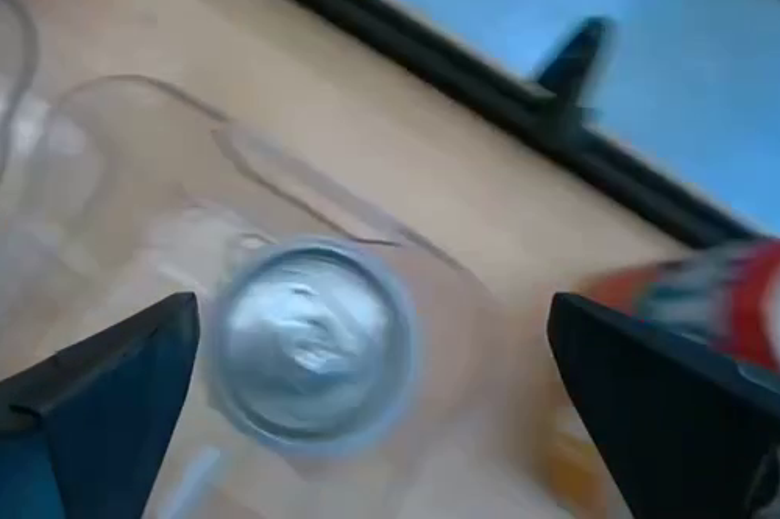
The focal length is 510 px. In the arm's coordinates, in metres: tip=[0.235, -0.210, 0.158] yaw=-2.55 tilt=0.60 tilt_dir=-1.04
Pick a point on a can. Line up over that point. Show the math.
Can: at (740, 298)
Where the gripper would land: (342, 350)
Gap right in the picture: about 0.135 m
Gap up in the picture: about 0.016 m
Picture right, in the arm's axes = (cos(yaw), sin(yaw)) = (cos(-2.55), sin(-2.55)) = (-0.830, -0.558)
Picture up, in the arm's axes = (-sin(yaw), cos(yaw)) = (0.558, -0.830)
Move = gap right * picture right + gap up * picture up = 0.135 * (-0.830, -0.558) + 0.016 * (0.558, -0.830) = (-0.103, -0.089) m
New position = tip + move = (0.235, -0.210) + (-0.103, -0.089) = (0.132, -0.299) m
Length of the move = sqrt((-0.103)^2 + (-0.089)^2) = 0.136 m
Lined up before moving (within 0.02 m)? 0.136 >= 0.02, so no
